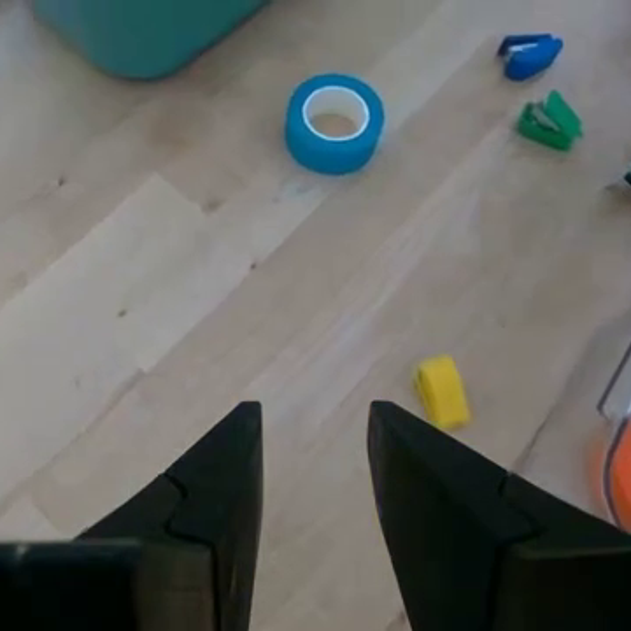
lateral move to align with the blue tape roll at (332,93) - 3.6 centimetres to the right
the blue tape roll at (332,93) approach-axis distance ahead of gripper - 30.2 centimetres
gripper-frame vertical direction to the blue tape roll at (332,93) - up
